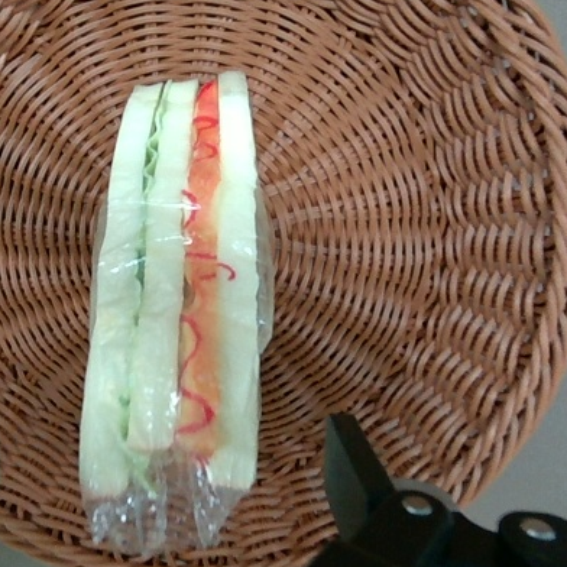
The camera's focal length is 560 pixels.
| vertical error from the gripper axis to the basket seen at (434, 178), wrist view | 6.7cm up. |
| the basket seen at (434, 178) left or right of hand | Right. |
